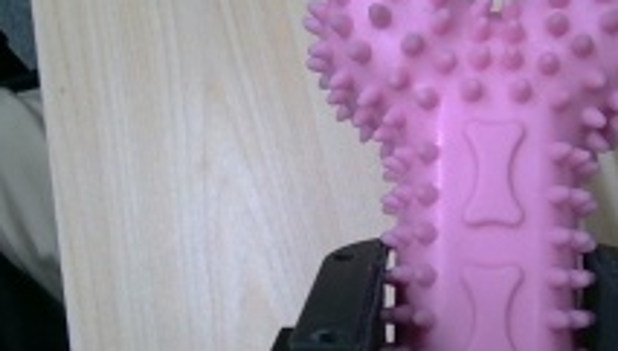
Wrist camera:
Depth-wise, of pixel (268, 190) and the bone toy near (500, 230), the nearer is the bone toy near (500, 230).
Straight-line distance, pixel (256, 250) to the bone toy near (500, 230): 16.4 cm.
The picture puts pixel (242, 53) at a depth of 26.1 cm.
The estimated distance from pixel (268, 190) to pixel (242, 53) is 5.9 cm.
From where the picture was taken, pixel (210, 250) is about 23.6 cm away.
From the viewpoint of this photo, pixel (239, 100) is 25.4 cm away.
